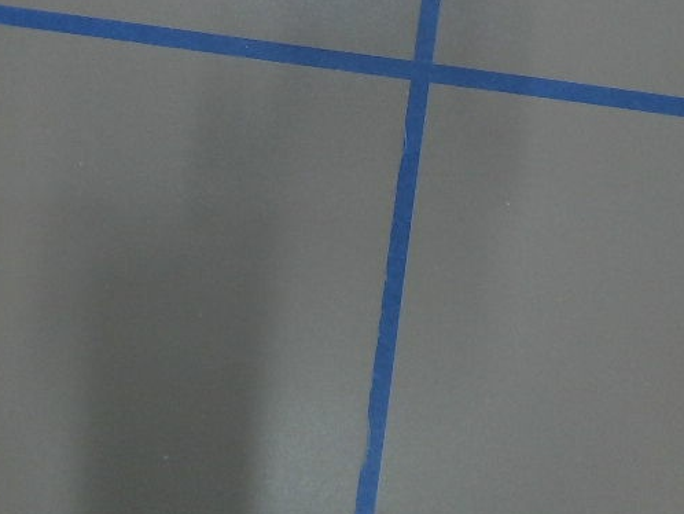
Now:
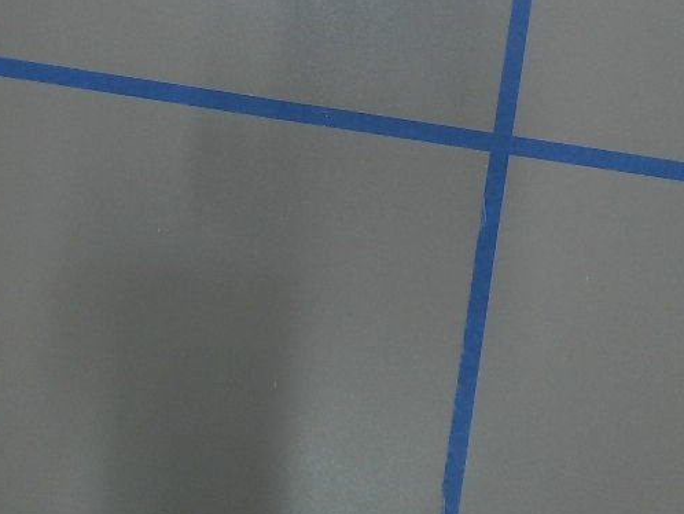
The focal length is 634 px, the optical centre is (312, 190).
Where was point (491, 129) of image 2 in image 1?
[411, 57]
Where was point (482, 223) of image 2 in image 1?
[404, 150]
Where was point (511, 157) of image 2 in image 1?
[431, 84]
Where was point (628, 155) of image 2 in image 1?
[547, 81]
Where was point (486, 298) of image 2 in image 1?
[409, 225]
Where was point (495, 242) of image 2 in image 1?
[416, 169]
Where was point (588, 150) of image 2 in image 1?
[508, 76]
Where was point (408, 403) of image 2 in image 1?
[332, 330]
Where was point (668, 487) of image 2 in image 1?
[591, 408]
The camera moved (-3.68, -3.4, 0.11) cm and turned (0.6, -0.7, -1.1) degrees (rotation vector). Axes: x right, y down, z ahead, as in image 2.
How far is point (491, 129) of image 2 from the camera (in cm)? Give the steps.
Match in image 1: (411, 57)
Lens distortion: small
Corrected for the turn = (411, 57) rotated by (-0.6, 0.7, 1.1) degrees = (421, 66)
Parallax in x = 421 - 491 = -70 px
Pixels from centre = 421 - 312 = 109 px
Depth = (focal length · move right - pixels from centre · move ahead) / parallax = (634 · (-3.68) - 109 · 0.11) / (-70) = (-2333.12 - 11.99) / (-70) = -2345.11 / (-70) = 33.5 cm
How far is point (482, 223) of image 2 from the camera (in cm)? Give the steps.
Match in image 1: (404, 150)
Lens distortion: small
Corrected for the turn = (404, 150) rotated by (-0.6, 0.7, 1.1) degrees = (413, 158)
Parallax in x = 413 - 482 = -69 px
Pixels from centre = 413 - 312 = 101 px
Depth = (focal length · move right - pixels from centre · move ahead) / parallax = (634 · (-3.68) - 101 · 0.11) / (-69) = (-2333.12 - 11.11) / (-69) = -2344.23 / (-69) = 34.0 cm
